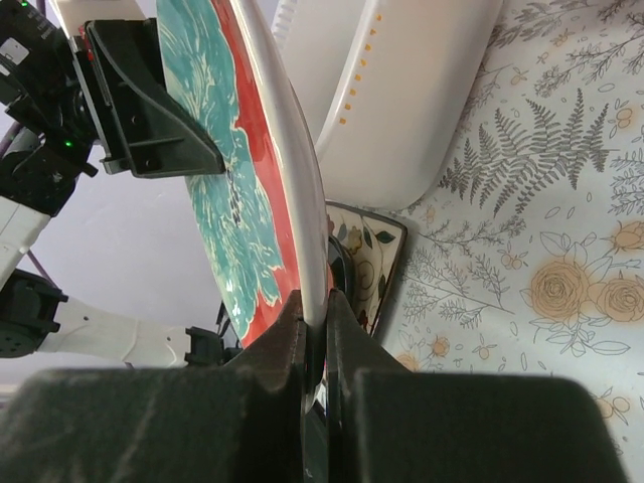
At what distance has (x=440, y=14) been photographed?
1.042ft

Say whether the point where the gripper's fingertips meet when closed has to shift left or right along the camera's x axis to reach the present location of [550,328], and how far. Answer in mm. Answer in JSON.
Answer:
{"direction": "right", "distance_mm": 161}

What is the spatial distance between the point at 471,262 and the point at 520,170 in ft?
0.281

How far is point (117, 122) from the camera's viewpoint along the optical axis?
26.5 cm

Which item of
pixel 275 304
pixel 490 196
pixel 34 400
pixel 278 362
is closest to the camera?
pixel 34 400

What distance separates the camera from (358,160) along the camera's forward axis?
337 millimetres

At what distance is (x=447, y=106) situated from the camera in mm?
361

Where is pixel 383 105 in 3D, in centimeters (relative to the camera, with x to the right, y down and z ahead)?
(5.0, -11.5, 32.1)

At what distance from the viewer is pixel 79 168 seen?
1.121ft

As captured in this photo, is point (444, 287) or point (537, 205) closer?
point (537, 205)

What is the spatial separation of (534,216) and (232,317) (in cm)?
23.6

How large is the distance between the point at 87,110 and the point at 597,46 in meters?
0.384

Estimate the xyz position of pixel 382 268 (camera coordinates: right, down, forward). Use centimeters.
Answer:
(6.6, 2.4, 43.4)

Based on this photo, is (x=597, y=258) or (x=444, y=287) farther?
(x=444, y=287)

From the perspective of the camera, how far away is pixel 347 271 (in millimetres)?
434

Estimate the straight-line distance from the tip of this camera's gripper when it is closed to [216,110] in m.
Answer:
0.120

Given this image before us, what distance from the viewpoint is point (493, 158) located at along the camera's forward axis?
0.346 metres

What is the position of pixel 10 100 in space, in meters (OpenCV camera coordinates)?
(-0.246, -0.115, 0.308)

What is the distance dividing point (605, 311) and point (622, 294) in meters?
0.014

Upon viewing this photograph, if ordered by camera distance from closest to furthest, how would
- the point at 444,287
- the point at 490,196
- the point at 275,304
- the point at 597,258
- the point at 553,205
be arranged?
the point at 275,304, the point at 597,258, the point at 553,205, the point at 490,196, the point at 444,287

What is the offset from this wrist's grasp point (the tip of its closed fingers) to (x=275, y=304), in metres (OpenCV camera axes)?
(-0.023, 0.011, 0.058)

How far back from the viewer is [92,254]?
2.747 ft

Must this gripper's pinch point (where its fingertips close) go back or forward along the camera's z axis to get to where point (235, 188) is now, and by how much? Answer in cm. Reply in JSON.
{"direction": "forward", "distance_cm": 7.4}

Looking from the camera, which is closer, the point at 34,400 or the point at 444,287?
the point at 34,400

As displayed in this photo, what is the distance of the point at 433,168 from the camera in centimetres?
38.4

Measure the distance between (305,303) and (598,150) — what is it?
264mm

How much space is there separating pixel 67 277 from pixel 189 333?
37.8cm
